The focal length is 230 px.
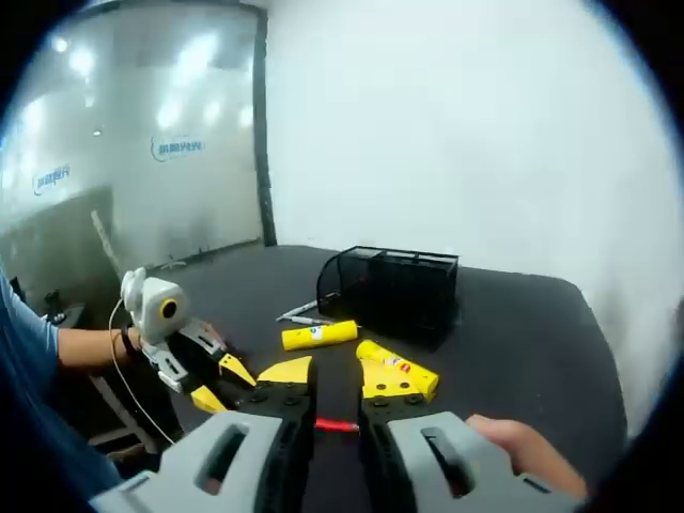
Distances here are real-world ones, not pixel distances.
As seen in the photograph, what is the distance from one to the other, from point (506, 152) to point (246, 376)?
0.71m

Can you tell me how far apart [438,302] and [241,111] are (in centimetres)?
114.1

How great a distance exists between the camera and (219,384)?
235 millimetres

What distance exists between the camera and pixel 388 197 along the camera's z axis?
0.68 m

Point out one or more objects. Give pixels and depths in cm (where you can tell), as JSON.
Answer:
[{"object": "red pen", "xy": [338, 425], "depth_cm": 17.7}, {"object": "black mesh holder", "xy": [398, 286]}]

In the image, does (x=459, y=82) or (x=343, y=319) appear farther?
(x=459, y=82)

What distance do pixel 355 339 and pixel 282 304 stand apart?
202 millimetres

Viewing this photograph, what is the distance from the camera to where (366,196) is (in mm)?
734

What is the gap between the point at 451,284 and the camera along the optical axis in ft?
1.14

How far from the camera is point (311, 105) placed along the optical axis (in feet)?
2.48

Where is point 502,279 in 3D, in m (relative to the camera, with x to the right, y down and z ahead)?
(0.411, 0.063, 0.461)

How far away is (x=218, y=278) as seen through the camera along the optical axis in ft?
2.18

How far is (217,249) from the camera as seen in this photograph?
3.024 ft

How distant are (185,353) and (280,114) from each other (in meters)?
1.01

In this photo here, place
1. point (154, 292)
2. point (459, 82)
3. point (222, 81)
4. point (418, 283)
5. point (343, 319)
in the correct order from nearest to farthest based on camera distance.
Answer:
point (154, 292) < point (418, 283) < point (343, 319) < point (459, 82) < point (222, 81)

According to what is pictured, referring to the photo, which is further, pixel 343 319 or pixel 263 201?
pixel 263 201

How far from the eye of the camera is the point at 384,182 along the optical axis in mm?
677

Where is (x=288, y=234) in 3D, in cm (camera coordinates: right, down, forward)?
(-24.3, -9.5, 104.2)
